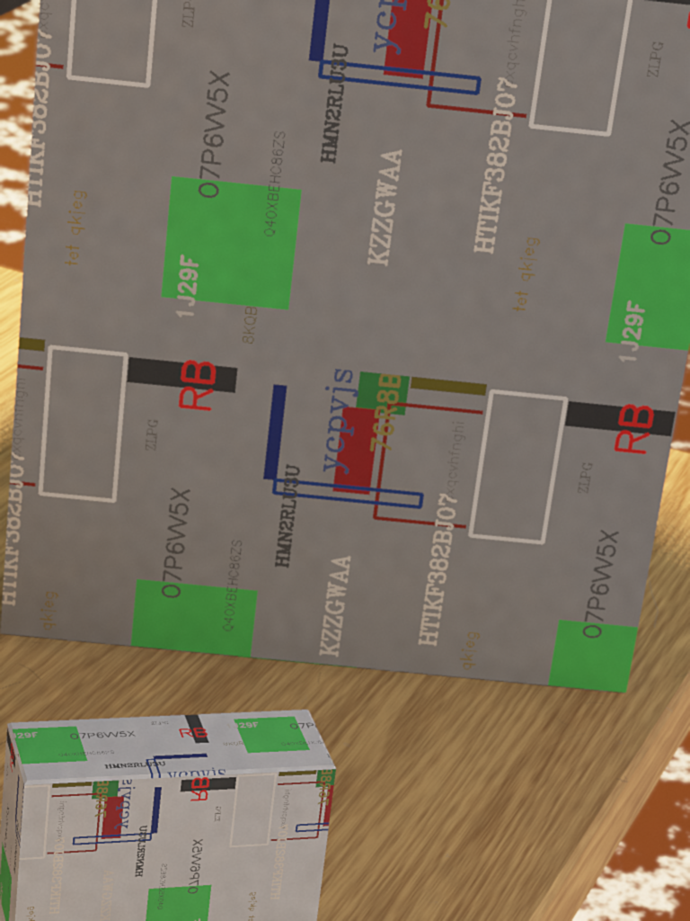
Range to the spot at (215, 54)? I need it in metres. Format: JSON
Answer: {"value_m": 0.770}
Which one is less deep in the scene, the spot at (650, 217) or the spot at (4, 245)? Format: JSON
Answer: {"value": "spot at (650, 217)"}
Report the depth value at the spot at (244, 244). I need it in metres. Format: JSON
Answer: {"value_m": 0.796}
Compute the depth of the spot at (38, 220) in camera coordinates. I need it in metres. Format: JSON
Answer: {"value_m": 0.793}
Checking: how far is the spot at (610, 394) from my camera right now? I need it in metres. Format: JSON
Answer: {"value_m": 0.818}
the depth at the spot at (167, 648)? I need it in metres. Format: JSON
Answer: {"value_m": 0.857}
